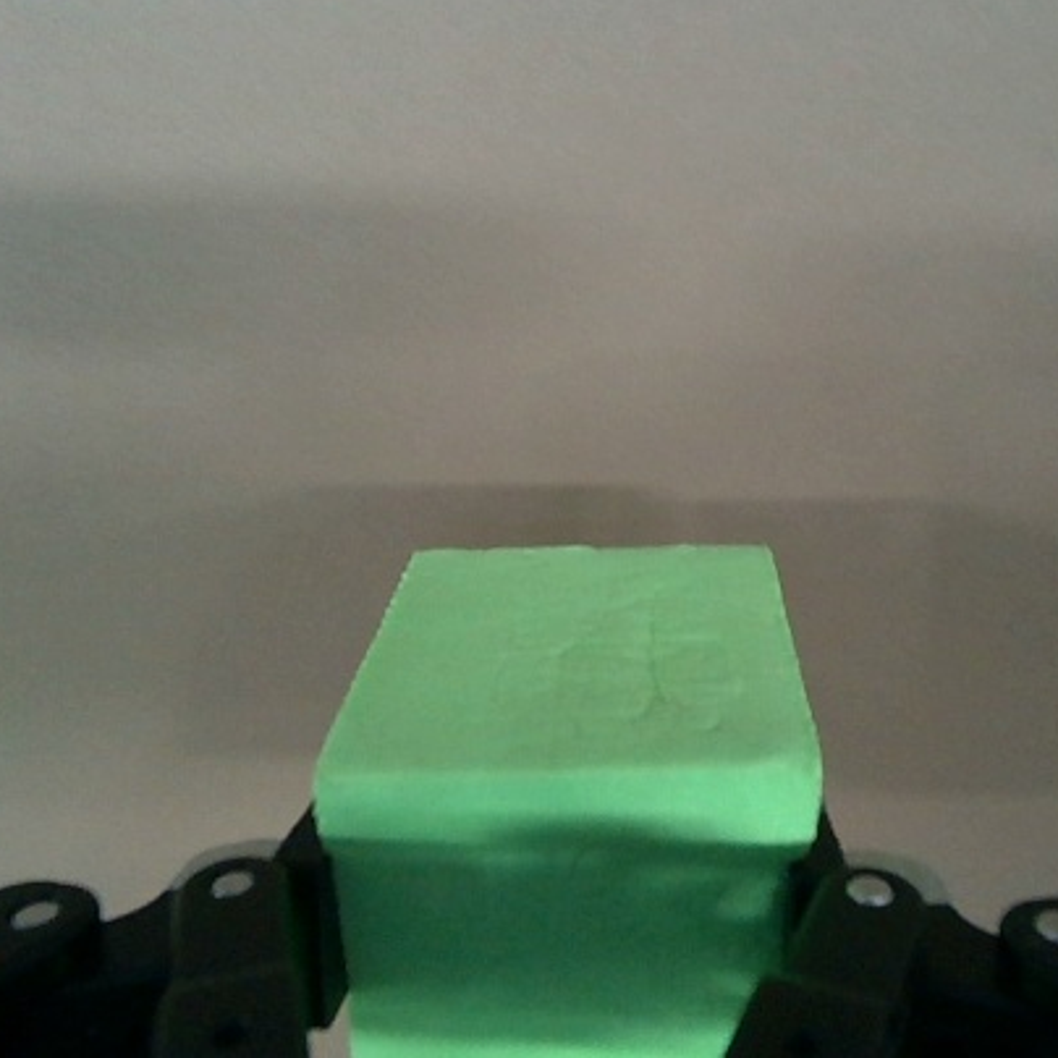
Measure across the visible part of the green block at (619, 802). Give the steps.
Physical size ≈ 6.0 cm
Endpoints: (315, 802), (818, 802)
Apparent size = 818 - 315 = 503 px
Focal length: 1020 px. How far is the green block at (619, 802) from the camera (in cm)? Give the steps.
Distance from the camera = focal length · physical size / apparent size = 1020 · 6.0 / 503 = 12.2 cm
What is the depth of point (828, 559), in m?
0.224
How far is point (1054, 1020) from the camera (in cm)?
9.9
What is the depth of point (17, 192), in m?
0.205
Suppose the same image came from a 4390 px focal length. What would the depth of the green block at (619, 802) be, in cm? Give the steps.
Distance from the camera = focal length · physical size / apparent size = 4390 · 6.0 / 503 = 52.4 cm
